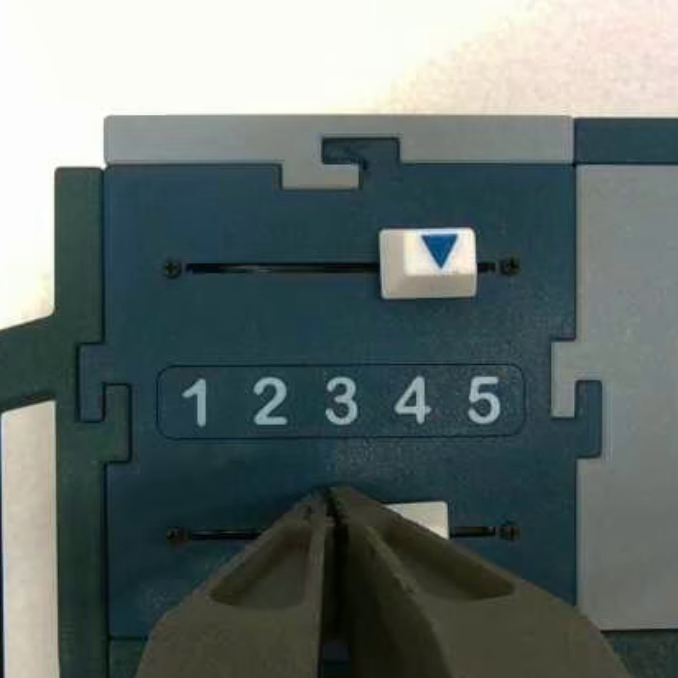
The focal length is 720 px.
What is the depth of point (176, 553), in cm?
15.1
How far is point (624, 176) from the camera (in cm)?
15.3
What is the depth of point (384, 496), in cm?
15.2
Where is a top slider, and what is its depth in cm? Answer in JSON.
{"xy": [428, 264], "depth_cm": 13.7}
